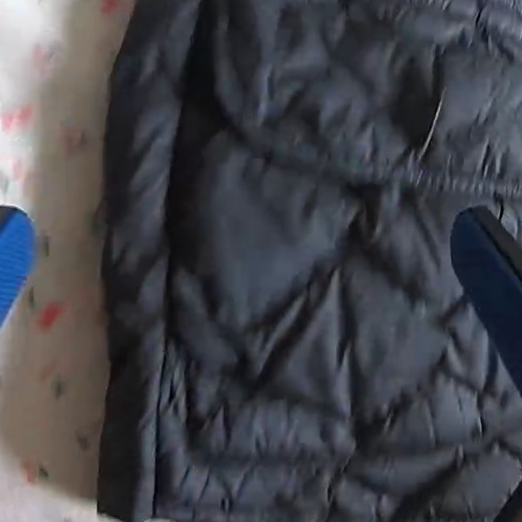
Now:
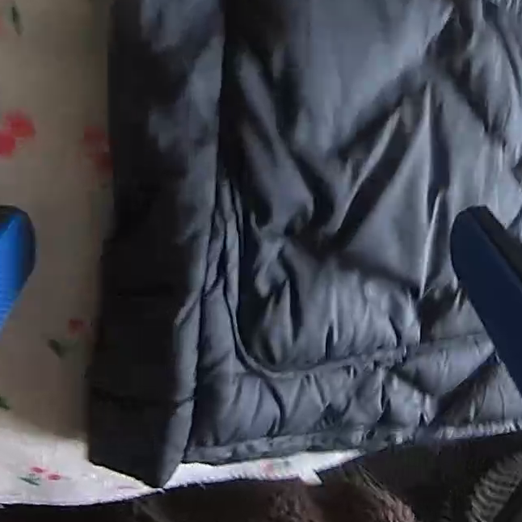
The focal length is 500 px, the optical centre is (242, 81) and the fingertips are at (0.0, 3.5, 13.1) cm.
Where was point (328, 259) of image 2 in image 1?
[258, 392]
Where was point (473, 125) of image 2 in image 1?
[387, 291]
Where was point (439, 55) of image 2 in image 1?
[350, 243]
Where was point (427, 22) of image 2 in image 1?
[331, 226]
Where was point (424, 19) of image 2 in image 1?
[328, 225]
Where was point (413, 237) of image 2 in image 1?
[325, 380]
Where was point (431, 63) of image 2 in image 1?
[340, 252]
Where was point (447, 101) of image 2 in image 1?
[355, 277]
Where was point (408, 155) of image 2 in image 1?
[312, 324]
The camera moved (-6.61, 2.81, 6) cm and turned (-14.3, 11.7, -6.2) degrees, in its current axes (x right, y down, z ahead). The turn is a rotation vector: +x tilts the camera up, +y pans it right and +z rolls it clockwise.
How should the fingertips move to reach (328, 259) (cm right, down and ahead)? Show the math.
Match in image 1: (258, 392)
Lens distortion: large, but it mostly cancels out here
Without the rotation = (258, 392) rotated by (14.3, -11.7, 6.2) degrees = (134, 238)
Parallax in x = 134 − 328 = -194 px
Pixels from centre = 134 − 242 = -108 px
Depth = (focal length × move right − pixels from centre × move ahead) ÷ parallax = (500 × (-6.61) − (-108) × 6) ÷ (-194) = (-3305 − (-648)) ÷ (-194) = -2657 ÷ (-194) = 13.7 cm
Right of the camera ≈ 2.5 cm
Down from the camera ≈ 5.2 cm
Offset = (right, down, depth) − fingertips = (2.5, 5.2, 13.7) − (0.0, 3.5, 13.1) = (2.5, 1.7, 0.6) cm
Is that point where the fingertips would close? maybe
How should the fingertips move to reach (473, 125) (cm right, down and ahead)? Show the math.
Match in image 1: (387, 291)
Lens distortion: large, but it mostly cancels out here
Without the rotation = (387, 291) rotated by (14.3, -11.7, 6.2) degrees = (260, 159)
Parallax in x = 260 − 473 = -213 px
Pixels from centre = 260 − 242 = 18 px
Depth = (focal length × move right − pixels from centre × move ahead) ÷ parallax = (500 × (-6.61) − 18 × 6) ÷ (-213) = (-3305 − 108) ÷ (-213) = -3413 ÷ (-213) = 16.0 cm
Right of the camera ≈ 8.1 cm
Down from the camera ≈ 1.5 cm
Offset = (right, down, depth) − fingertips = (8.1, 1.5, 16.0) − (0.0, 3.5, 13.1) = (8.1, -2.0, 2.9) cm
Is that point where the fingertips would close? no
